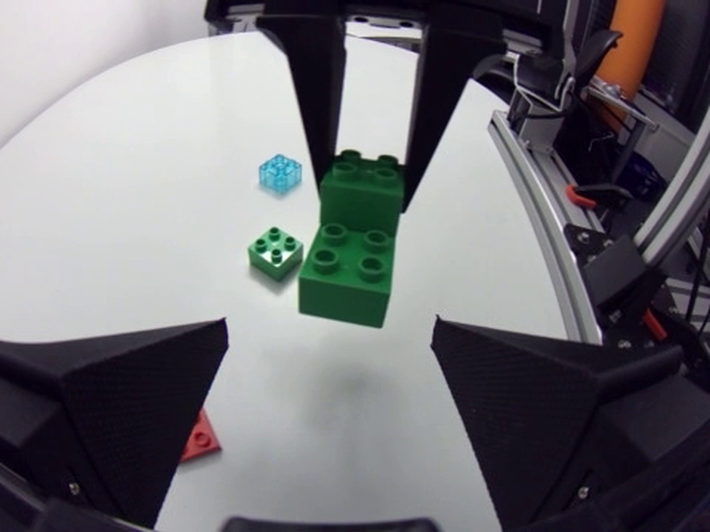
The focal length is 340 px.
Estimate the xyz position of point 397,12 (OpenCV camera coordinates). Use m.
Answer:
(0.020, -0.103, 0.109)

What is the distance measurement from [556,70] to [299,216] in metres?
0.38

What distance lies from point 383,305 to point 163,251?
227 mm

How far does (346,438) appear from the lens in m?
0.19

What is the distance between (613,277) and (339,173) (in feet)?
0.79

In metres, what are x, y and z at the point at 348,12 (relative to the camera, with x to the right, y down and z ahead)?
(-0.001, -0.106, 0.112)

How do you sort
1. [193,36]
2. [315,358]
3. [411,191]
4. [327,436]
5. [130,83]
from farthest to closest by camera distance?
[193,36] > [130,83] > [315,358] > [327,436] > [411,191]

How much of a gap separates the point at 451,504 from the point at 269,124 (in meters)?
0.45

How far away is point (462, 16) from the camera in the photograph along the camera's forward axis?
0.10 m

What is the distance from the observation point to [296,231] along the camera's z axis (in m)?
0.29

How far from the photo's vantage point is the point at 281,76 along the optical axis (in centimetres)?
53.2

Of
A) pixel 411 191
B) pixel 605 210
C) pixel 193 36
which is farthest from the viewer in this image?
pixel 193 36

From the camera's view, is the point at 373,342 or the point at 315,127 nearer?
the point at 315,127

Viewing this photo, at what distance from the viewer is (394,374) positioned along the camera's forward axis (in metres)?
0.22

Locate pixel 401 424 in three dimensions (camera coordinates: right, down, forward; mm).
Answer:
(31, 103, 199)

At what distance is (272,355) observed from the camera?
218 mm

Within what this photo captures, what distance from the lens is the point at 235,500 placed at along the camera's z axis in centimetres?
15.3

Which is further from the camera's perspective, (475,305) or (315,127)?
(475,305)

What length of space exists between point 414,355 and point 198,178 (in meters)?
0.28

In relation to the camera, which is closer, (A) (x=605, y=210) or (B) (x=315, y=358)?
(B) (x=315, y=358)

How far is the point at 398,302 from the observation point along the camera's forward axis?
260 mm

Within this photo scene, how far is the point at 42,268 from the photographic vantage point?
0.709ft

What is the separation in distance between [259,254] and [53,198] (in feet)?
0.95
